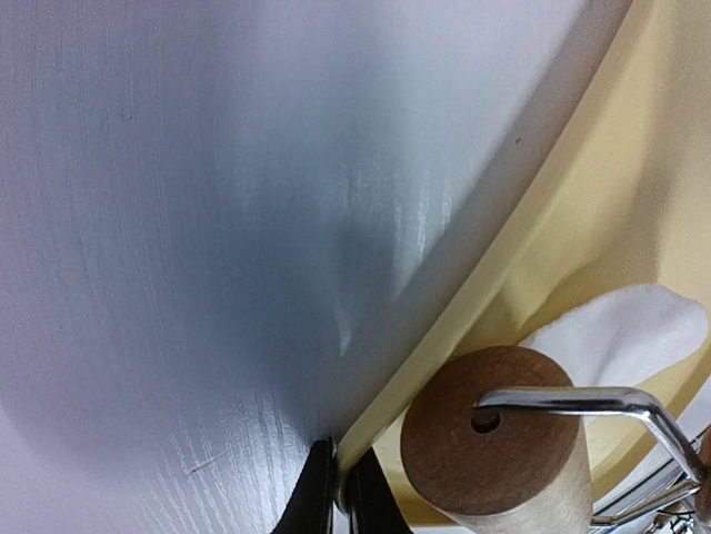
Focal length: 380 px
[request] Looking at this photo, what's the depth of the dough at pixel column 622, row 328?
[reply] 96 mm
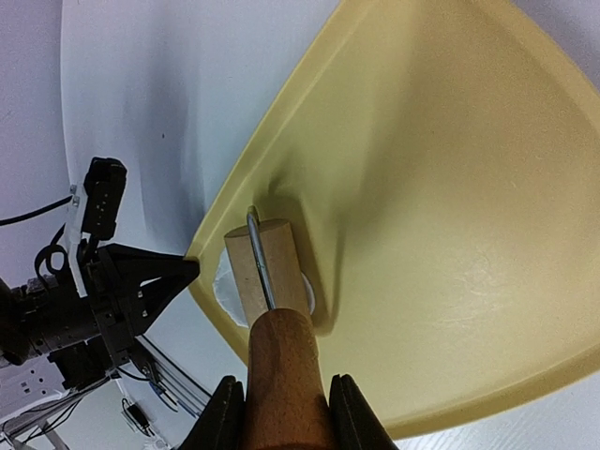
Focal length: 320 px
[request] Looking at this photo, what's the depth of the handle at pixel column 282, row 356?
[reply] 89 mm
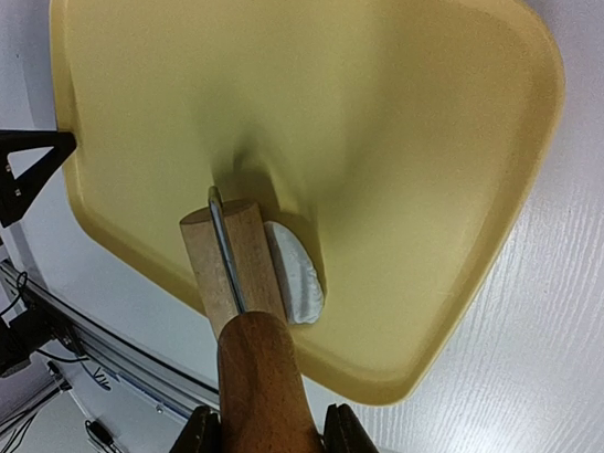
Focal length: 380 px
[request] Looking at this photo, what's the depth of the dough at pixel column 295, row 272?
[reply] 189 mm
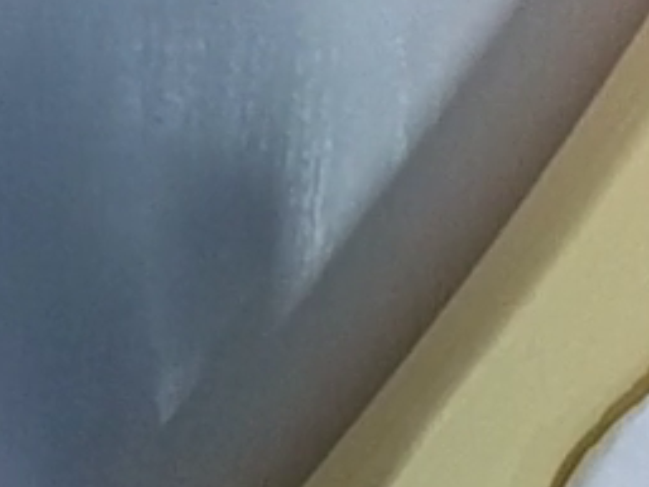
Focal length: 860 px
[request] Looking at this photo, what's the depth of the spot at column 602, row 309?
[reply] 98 mm
